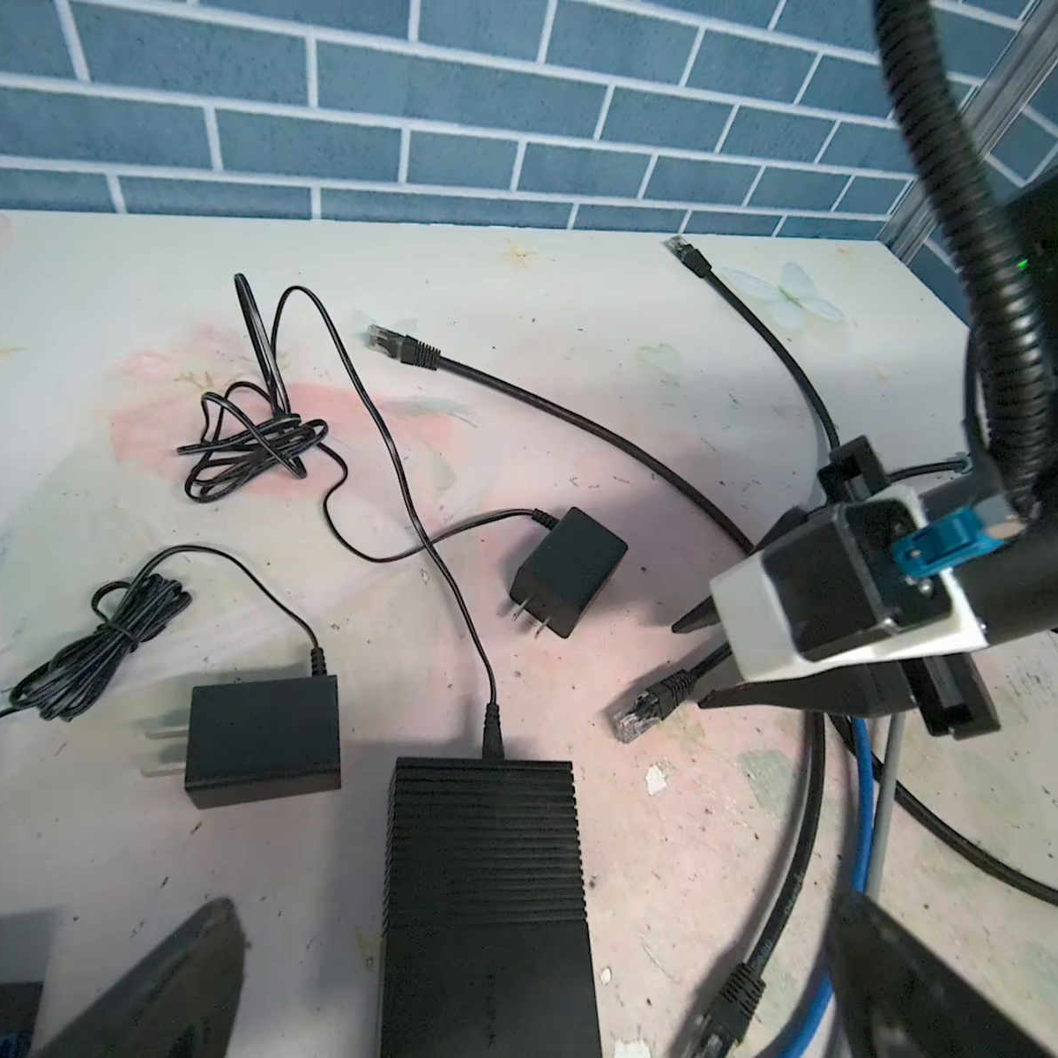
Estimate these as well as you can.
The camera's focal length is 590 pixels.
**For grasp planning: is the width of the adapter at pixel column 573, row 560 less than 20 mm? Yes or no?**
no

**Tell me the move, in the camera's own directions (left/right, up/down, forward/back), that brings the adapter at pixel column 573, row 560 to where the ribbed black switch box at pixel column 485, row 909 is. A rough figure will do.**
35 mm left, 108 mm down and 87 mm back

